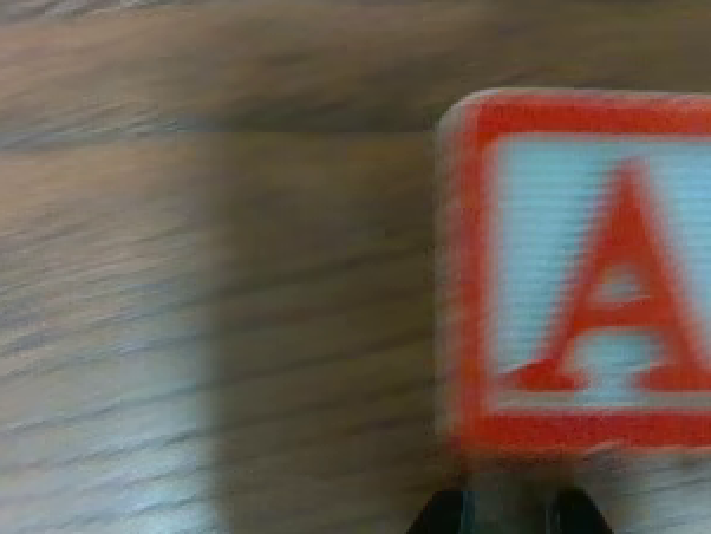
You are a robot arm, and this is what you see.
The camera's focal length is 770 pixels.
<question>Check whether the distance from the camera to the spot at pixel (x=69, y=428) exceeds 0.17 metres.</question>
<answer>No.</answer>
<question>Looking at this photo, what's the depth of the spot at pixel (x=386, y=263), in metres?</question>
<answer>0.093 metres.</answer>
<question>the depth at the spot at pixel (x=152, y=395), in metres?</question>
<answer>0.100 metres.</answer>
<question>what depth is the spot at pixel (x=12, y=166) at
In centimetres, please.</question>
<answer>9.8 centimetres.</answer>
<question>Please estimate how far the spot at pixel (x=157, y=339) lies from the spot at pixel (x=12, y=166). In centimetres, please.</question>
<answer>2.6 centimetres.</answer>
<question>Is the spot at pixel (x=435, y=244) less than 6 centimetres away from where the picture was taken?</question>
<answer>No.</answer>
